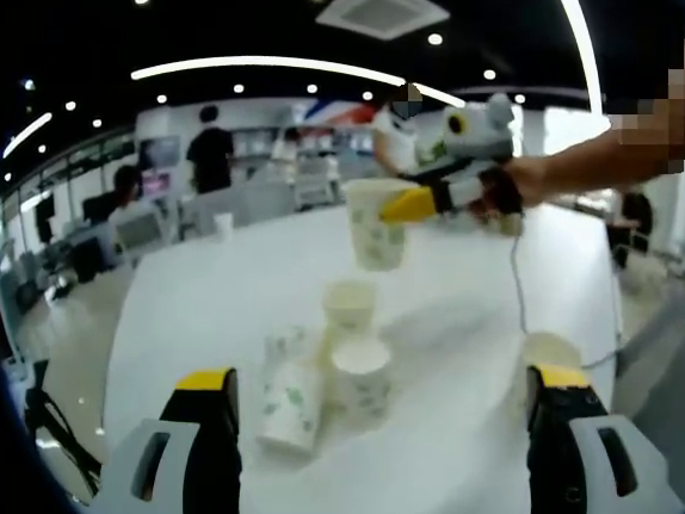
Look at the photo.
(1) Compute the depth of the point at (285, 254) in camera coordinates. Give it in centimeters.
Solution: Approx. 69.3 centimeters
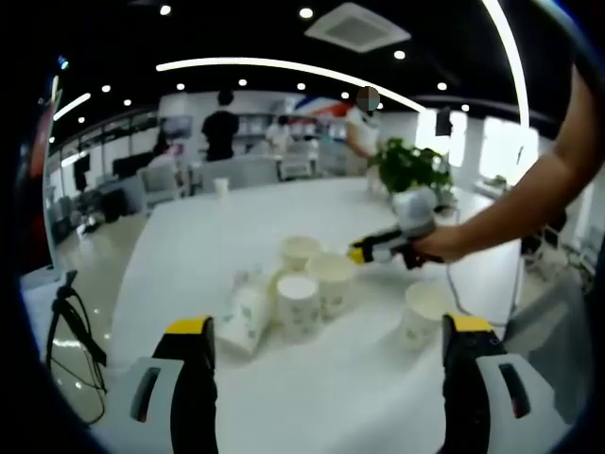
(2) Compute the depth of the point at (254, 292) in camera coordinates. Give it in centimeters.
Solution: Approx. 27.2 centimeters
